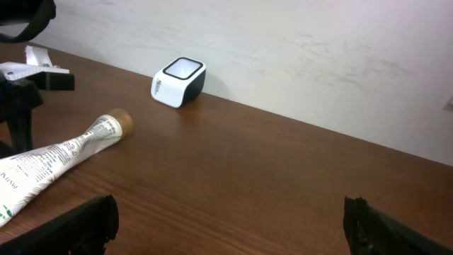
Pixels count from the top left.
Forward gap along the gripper's pointing direction between gripper tips and the cream tube? 151mm
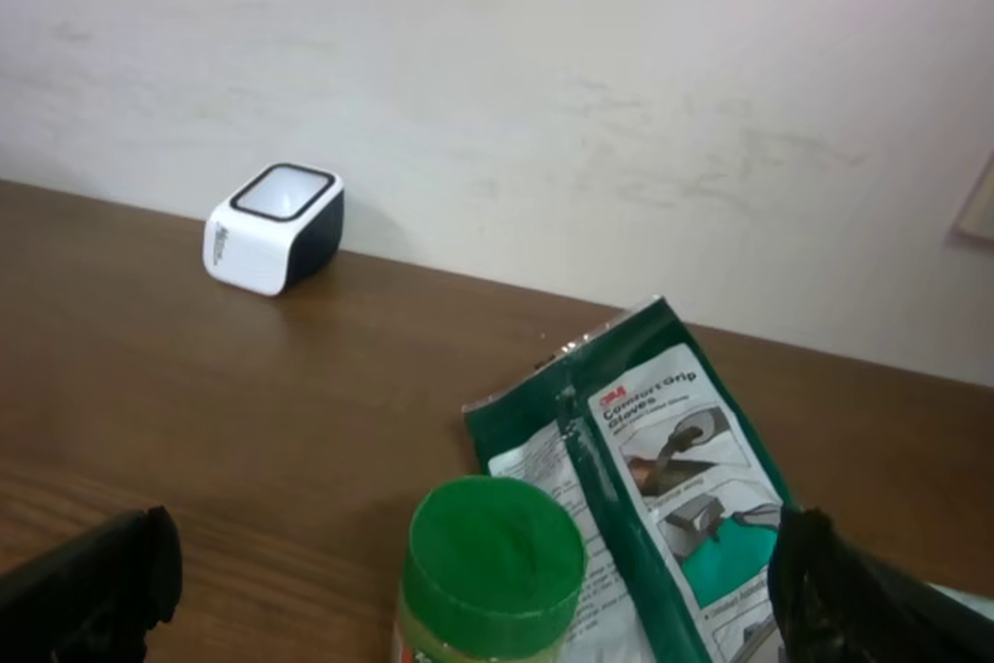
Forward gap along the gripper's pointing direction between gripper tips and the jar? 81mm
